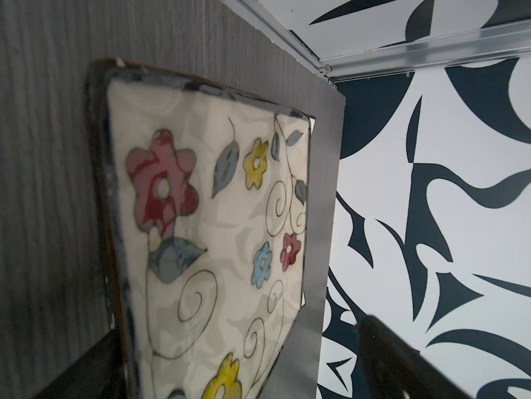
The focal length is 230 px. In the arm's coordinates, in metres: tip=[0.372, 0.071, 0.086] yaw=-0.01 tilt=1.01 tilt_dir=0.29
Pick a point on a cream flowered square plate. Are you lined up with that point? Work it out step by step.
Cream flowered square plate: pixel (201, 151)
Spot straight below the gripper: (178, 297)
Offset right in the image: about 0.021 m
Offset up in the image: about 0.067 m
Image right, in the arm's axes = (cos(yaw), sin(yaw)) = (cos(-0.01), sin(-0.01)) = (1.000, -0.010)
Image up, in the arm's axes = (-sin(yaw), cos(yaw)) = (0.010, 1.000)
Move = offset right * image right + offset up * image up = 0.021 * (1.000, -0.010) + 0.067 * (0.010, 1.000) = (0.022, 0.067) m
New position = tip + move = (0.372, 0.071) + (0.022, 0.067) = (0.394, 0.138) m
Distance to move = sqrt(0.022^2 + 0.067^2) = 0.071 m
Lined up (within 0.02 m)? 0.071 >= 0.02, so no
